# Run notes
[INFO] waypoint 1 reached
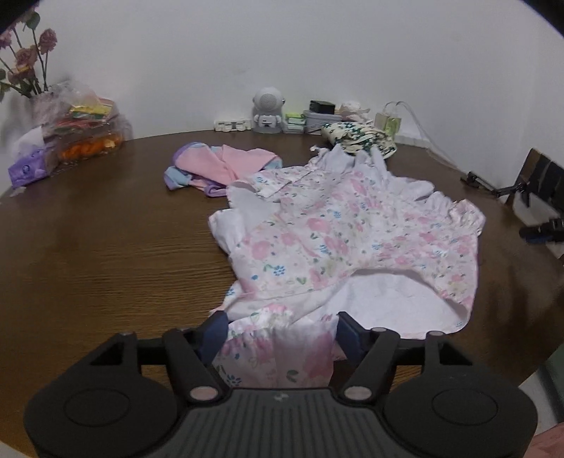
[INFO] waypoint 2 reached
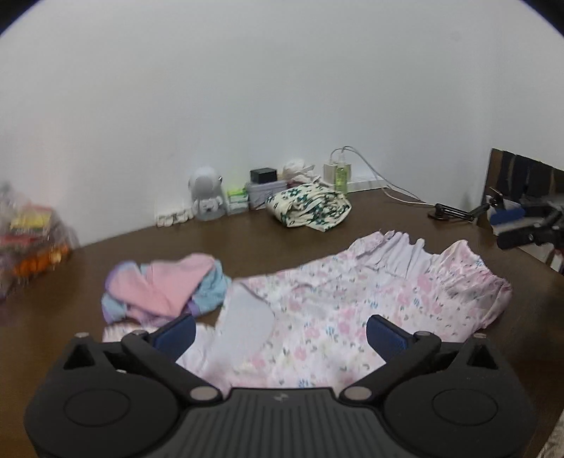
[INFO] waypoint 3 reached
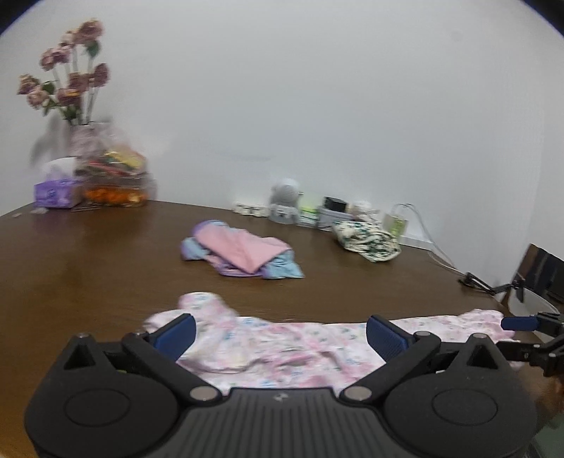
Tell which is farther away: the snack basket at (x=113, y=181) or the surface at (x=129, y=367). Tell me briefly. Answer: The snack basket at (x=113, y=181).
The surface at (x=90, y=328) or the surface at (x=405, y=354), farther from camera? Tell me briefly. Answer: The surface at (x=90, y=328) is the more distant one.
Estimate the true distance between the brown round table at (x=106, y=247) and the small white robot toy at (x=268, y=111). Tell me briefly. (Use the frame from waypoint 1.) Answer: That's roughly 56.3 cm.
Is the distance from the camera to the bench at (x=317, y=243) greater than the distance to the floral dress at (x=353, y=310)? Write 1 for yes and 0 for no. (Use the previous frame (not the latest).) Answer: 1
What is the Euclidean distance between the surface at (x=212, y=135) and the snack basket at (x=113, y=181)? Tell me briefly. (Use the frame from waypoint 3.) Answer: About 32.9 cm, straight-line.
